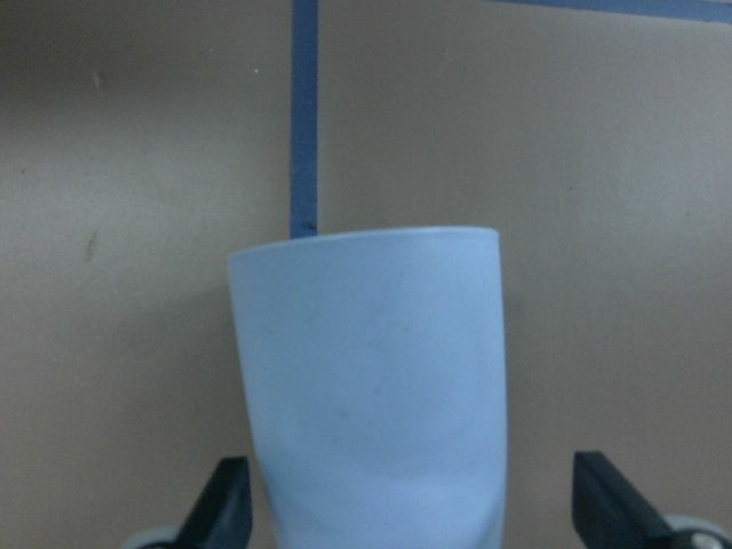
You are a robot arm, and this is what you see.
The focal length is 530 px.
[request] Give me the range from the camera to the point at (308, 174).
[reply] Around 7.9 inches
[request] Could you estimate how far the point at (275, 208) is from the camera?
[reply] Around 7.8 inches
[request] Estimate the distance between the camera and the point at (456, 396).
[reply] Around 5.1 inches
[request] Report the depth value at the point at (625, 335).
[reply] Around 8.4 inches
